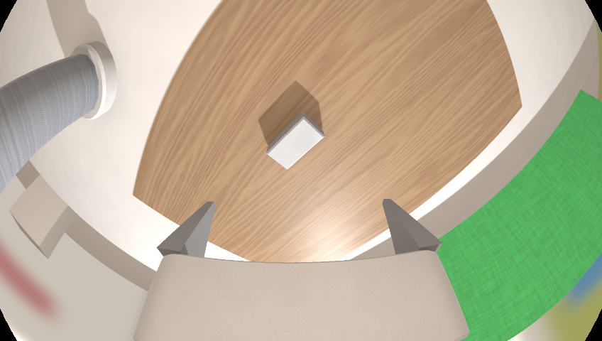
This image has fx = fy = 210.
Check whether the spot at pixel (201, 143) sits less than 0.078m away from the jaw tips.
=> Nope
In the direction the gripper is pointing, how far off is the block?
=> 0.072m
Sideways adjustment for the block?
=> 0.002m left
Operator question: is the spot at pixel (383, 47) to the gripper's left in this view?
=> Nope
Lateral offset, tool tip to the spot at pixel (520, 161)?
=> 0.393m right
